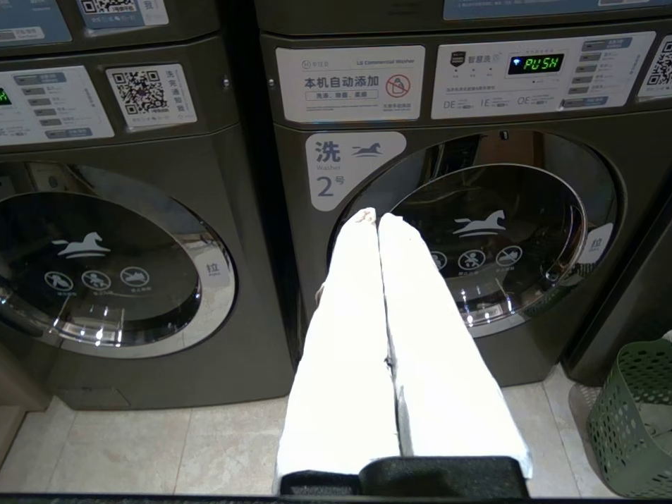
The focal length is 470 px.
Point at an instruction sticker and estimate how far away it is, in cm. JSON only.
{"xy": [345, 83], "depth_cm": 63.3}
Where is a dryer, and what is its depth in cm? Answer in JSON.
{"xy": [498, 124], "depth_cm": 68.3}
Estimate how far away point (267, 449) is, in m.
1.243
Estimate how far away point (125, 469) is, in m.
1.240
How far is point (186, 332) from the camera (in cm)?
104.7
